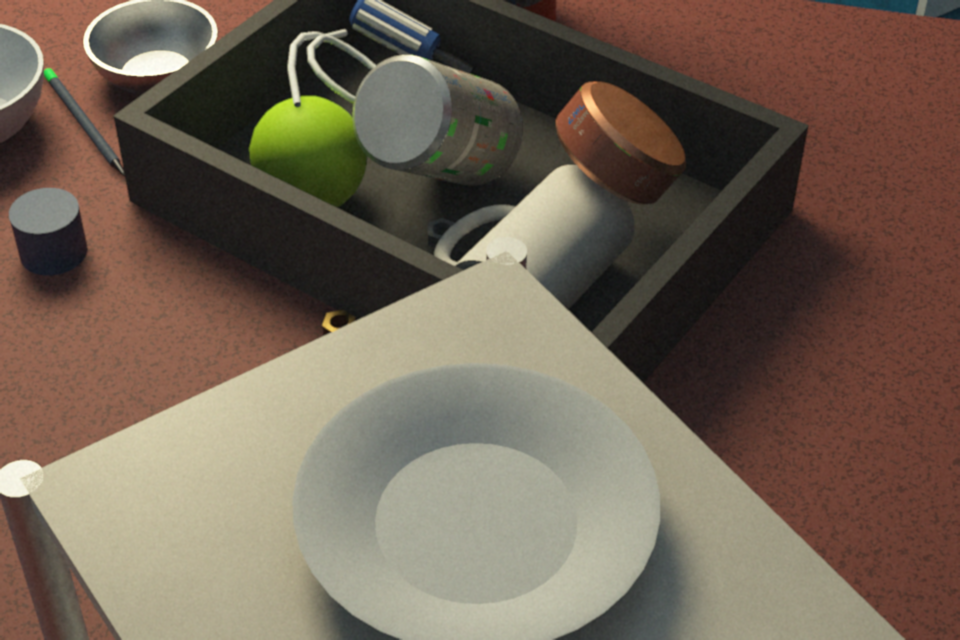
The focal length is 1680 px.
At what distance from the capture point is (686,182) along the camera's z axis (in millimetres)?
1176

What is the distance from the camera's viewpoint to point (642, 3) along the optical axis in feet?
4.38

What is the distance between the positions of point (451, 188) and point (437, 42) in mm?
120

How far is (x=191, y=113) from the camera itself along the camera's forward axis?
1.16 meters

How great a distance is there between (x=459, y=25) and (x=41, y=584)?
61.4cm

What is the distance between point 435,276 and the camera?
100.4cm

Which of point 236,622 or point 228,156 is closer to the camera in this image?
point 236,622

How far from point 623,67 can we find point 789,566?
1.811ft

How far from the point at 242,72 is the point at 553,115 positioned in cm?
22.7

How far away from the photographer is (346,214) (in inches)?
41.03

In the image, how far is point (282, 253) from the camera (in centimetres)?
108.8

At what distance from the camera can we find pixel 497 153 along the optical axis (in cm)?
113.0

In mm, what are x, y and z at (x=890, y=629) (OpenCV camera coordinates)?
(161, 121, 656)

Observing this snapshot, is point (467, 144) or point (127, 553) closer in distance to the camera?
point (127, 553)

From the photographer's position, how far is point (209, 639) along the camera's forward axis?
0.65 meters

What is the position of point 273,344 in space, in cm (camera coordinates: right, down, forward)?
(-13.1, 1.6, 106.7)

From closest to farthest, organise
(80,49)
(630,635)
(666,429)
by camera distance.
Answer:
(630,635) → (666,429) → (80,49)

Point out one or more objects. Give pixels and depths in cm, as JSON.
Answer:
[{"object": "can", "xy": [436, 121], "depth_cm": 106.2}, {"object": "pen", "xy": [83, 120], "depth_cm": 121.3}]
